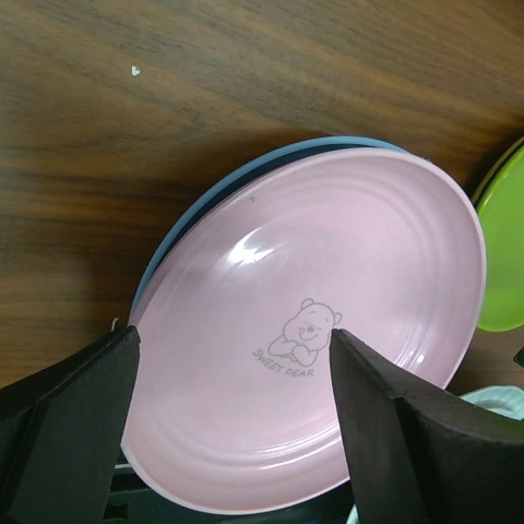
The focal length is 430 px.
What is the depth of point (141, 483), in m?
0.26
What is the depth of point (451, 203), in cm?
20.0
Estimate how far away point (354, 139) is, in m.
0.21
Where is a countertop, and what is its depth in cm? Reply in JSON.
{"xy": [66, 131], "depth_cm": 16.8}
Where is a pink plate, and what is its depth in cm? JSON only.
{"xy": [337, 251], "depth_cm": 21.0}
